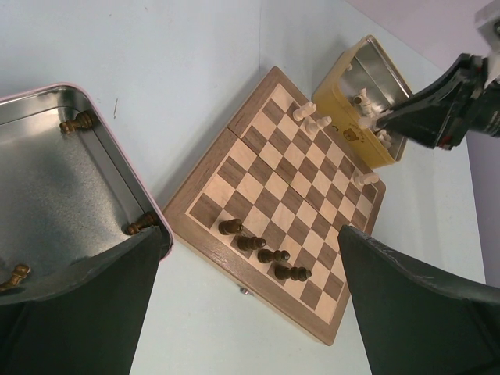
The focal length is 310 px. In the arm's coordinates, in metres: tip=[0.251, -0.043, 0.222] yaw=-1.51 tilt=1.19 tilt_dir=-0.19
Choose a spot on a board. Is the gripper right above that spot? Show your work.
Board: pixel (271, 175)
Going straight down, the gripper lands at: (148, 246)
Offset right in the image ≈ 0.145 m
Offset up in the image ≈ 0.093 m
Image right, in the arm's axes = (cos(yaw), sin(yaw)) = (cos(-1.51), sin(-1.51)) = (0.061, -0.998)
Image up, in the arm's axes = (-sin(yaw), cos(yaw)) = (0.998, 0.061)
Move = offset right × image right + offset up × image up = 0.145 × (0.061, -0.998) + 0.093 × (0.998, 0.061) = (0.102, -0.139) m
Goal = tip + move = (0.251, -0.043) + (0.102, -0.139) = (0.353, -0.182) m
Length of the move = √(0.102² + (-0.139)²) = 0.172 m
Lined up (within 0.02 m)? 0.172 ≥ 0.02, so no
